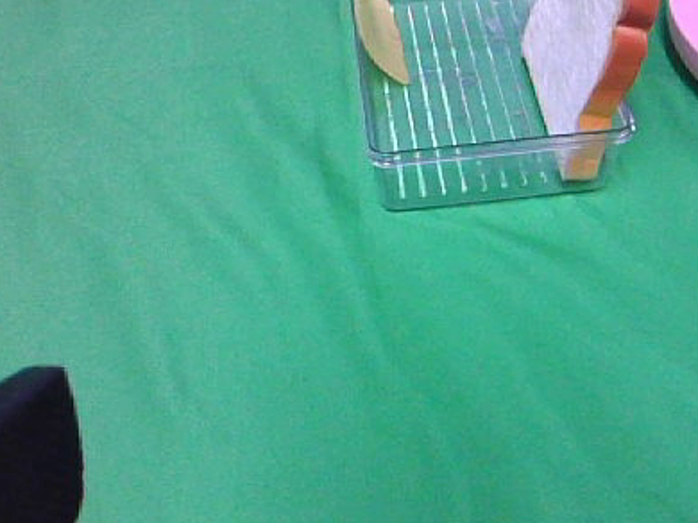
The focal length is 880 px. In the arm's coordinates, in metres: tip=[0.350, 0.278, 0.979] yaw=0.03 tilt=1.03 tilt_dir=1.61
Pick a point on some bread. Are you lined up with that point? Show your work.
Bread: at (587, 15)
Spot straight below the gripper: below the picture
Gap right in the picture ≈ 0.081 m
Gap up in the picture ≈ 0.289 m
Picture right, in the arm's axes = (cos(yaw), sin(yaw)) = (cos(0.03), sin(0.03)) = (1.000, 0.030)
Picture up, in the arm's axes = (-sin(yaw), cos(yaw)) = (-0.030, 1.000)
Move = gap right × picture right + gap up × picture up = 0.081 × (1.000, 0.030) + 0.289 × (-0.030, 1.000) = (0.072, 0.291) m
New position = tip + move = (0.350, 0.278) + (0.072, 0.291) = (0.422, 0.569) m
Length of the move = √(0.072² + 0.291²) = 0.300 m
Lined up (within 0.02 m)? 0.300 ≥ 0.02, so no
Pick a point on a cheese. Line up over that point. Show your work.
Cheese: at (378, 22)
Spot straight below the gripper: below the picture
Gap right in the picture ≈ -0.027 m
Gap up in the picture ≈ 0.358 m
Picture right, in the arm's axes = (cos(yaw), sin(yaw)) = (cos(0.03), sin(0.03)) = (1.000, 0.030)
Picture up, in the arm's axes = (-sin(yaw), cos(yaw)) = (-0.030, 1.000)
Move = gap right × picture right + gap up × picture up = -0.027 × (1.000, 0.030) + 0.358 × (-0.030, 1.000) = (-0.038, 0.357) m
New position = tip + move = (0.350, 0.278) + (-0.038, 0.357) = (0.312, 0.635) m
Length of the move = √((-0.038)² + 0.357²) = 0.359 m
Lined up to begin with (within 0.02 m)? 0.359 ≥ 0.02, so no
